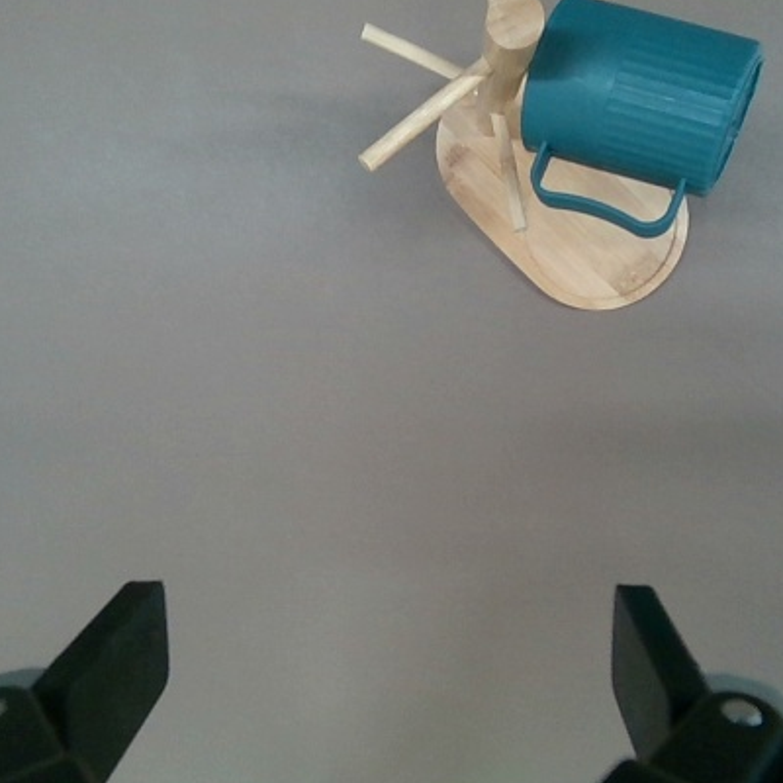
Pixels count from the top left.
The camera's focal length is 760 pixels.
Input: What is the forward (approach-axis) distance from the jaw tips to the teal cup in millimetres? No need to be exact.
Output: Approximately 201 millimetres.
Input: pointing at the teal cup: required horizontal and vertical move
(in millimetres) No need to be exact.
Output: Right by 103 millimetres, then up by 160 millimetres.
